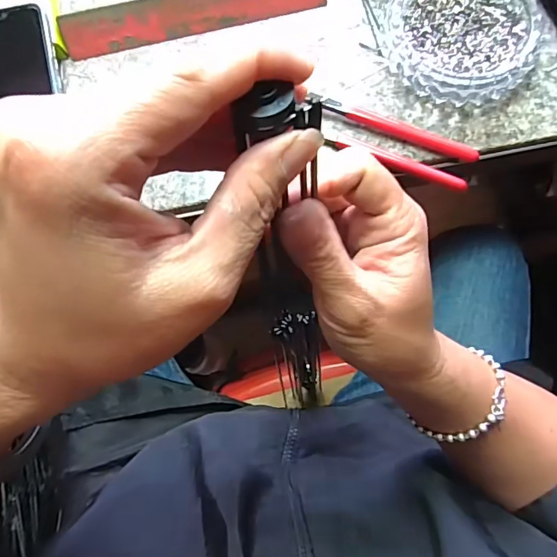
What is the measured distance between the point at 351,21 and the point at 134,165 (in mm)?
366

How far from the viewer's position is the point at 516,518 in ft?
0.910

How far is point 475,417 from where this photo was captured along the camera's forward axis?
0.810ft

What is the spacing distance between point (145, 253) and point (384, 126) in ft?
0.980

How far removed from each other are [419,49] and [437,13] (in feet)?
0.123

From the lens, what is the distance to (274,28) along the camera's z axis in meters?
0.399

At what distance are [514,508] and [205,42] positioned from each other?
0.421 m

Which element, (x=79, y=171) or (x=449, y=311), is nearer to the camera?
(x=79, y=171)

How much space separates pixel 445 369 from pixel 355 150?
204 mm

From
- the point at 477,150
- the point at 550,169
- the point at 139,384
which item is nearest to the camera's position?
the point at 477,150

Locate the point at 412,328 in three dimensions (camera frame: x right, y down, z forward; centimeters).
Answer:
(5.8, 2.1, 20.2)

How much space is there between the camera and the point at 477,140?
0.366 meters

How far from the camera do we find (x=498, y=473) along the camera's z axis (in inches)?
10.69

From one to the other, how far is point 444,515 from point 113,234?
23.3 cm

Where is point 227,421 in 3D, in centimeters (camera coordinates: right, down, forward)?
(-3.9, 10.9, 37.4)

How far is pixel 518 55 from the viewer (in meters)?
0.350

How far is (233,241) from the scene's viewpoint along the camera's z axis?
0.129 metres

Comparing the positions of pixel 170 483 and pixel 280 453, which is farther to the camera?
pixel 280 453

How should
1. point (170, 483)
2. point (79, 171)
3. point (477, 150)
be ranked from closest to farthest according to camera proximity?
1. point (79, 171)
2. point (170, 483)
3. point (477, 150)

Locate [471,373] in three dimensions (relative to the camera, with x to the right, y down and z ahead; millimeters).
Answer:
(99, 48, 241)

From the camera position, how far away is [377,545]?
0.861 feet

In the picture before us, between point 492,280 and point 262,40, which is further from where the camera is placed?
point 492,280

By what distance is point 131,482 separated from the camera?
12.61 inches
